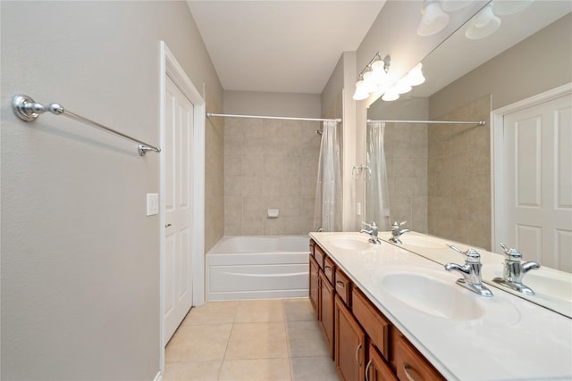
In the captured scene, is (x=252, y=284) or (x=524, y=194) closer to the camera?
(x=524, y=194)

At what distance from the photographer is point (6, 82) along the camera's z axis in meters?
0.58

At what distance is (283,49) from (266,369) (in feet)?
9.45

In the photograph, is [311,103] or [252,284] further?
[311,103]

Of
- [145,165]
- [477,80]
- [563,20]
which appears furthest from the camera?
[145,165]

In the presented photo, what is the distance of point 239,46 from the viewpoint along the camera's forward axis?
2.43 metres

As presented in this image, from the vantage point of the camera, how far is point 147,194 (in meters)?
1.26

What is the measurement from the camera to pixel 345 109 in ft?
8.24

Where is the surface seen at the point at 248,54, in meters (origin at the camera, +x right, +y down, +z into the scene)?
(-0.42, -1.53, 2.57)

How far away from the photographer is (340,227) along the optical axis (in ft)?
8.52

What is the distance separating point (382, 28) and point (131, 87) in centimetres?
198

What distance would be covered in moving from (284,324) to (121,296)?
147cm

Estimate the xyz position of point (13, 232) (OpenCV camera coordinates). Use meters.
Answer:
(-0.71, 0.11, 0.60)

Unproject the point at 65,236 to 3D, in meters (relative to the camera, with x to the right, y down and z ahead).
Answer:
(-0.72, 0.15, 0.75)

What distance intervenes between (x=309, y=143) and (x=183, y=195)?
2.13m

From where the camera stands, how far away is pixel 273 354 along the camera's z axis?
1680mm

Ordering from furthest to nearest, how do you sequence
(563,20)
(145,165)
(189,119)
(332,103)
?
(332,103), (189,119), (145,165), (563,20)

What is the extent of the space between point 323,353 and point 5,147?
1.99 metres

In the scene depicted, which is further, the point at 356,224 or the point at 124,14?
the point at 356,224

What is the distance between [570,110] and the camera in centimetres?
71

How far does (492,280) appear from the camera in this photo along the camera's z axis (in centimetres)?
94

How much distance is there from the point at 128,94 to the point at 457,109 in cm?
163

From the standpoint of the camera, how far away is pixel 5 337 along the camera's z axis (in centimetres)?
58
